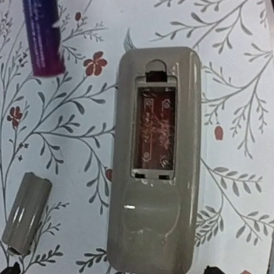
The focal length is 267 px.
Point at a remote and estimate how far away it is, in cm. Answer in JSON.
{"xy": [153, 222], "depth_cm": 13.2}
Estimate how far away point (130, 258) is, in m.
0.135
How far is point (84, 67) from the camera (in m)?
0.182
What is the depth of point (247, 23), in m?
0.149
